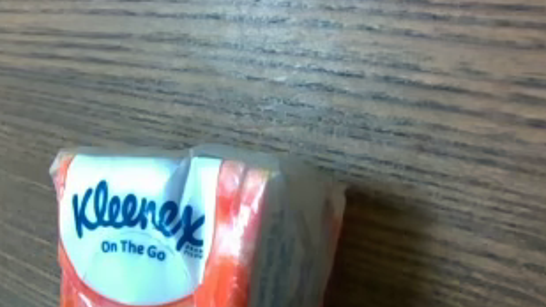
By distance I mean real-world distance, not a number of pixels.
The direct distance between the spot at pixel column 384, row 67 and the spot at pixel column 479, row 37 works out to 1.6 centimetres.
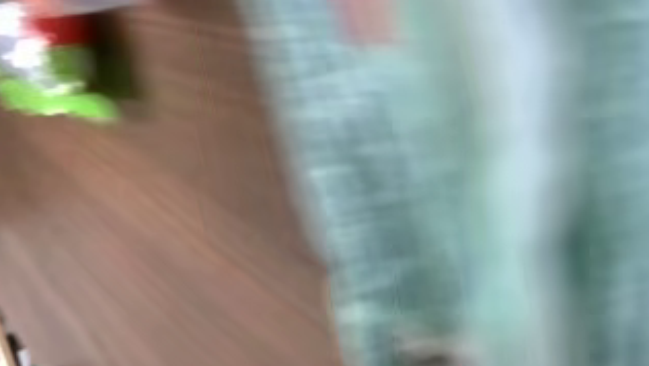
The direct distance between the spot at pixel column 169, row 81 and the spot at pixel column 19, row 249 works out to 30.6 centimetres.
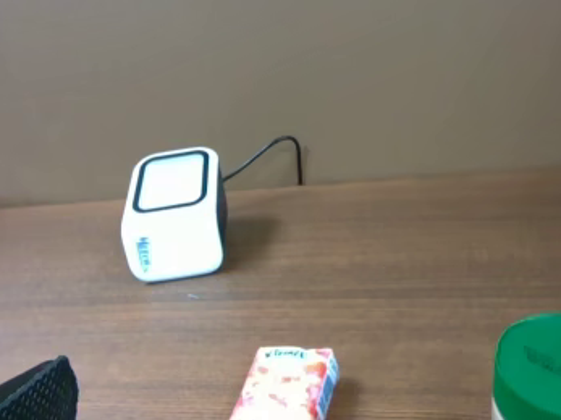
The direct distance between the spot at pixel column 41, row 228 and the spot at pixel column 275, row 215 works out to 30.2 centimetres.
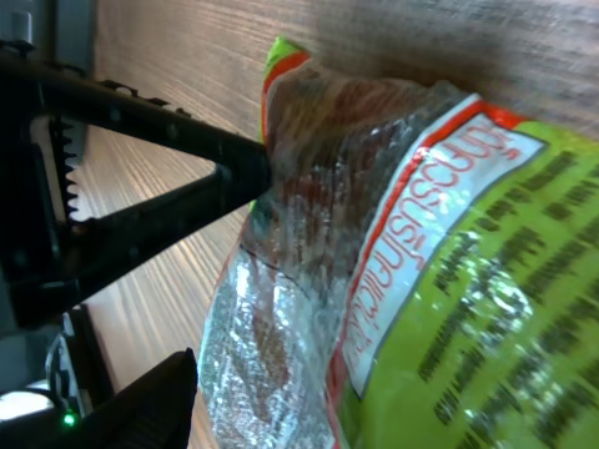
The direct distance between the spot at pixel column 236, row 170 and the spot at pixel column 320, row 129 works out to 3.1 centimetres.
